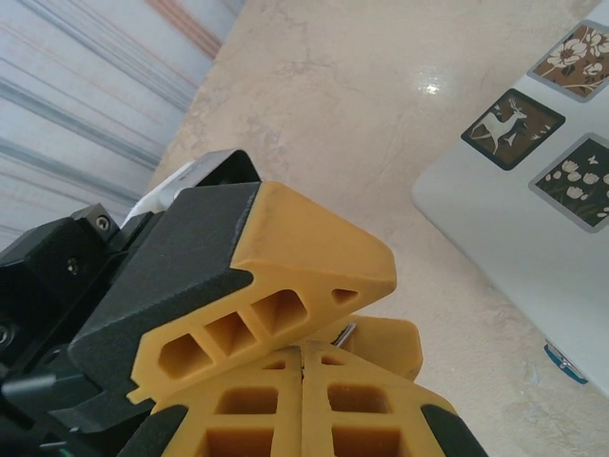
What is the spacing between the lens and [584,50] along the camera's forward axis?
0.655ft

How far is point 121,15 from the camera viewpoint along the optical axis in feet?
1.774

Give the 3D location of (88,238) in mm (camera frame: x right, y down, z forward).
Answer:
(-63, 4, 110)

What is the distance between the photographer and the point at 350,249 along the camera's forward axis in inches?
3.40

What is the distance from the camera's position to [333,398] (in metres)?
0.072

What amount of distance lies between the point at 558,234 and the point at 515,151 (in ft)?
0.167

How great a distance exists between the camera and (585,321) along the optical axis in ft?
0.547

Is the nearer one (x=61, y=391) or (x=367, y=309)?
(x=61, y=391)

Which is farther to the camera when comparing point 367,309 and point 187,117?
point 187,117

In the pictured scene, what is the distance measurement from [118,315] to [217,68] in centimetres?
58.0

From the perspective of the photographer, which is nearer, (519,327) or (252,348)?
(252,348)

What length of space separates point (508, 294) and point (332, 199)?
21.1cm

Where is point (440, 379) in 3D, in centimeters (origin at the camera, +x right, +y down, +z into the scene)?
(10.0, 11.1, 27.0)

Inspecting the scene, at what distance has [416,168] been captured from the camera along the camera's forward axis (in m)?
0.331

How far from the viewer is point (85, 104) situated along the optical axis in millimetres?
550

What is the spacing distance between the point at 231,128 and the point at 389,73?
8.88 inches

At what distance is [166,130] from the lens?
0.645 metres
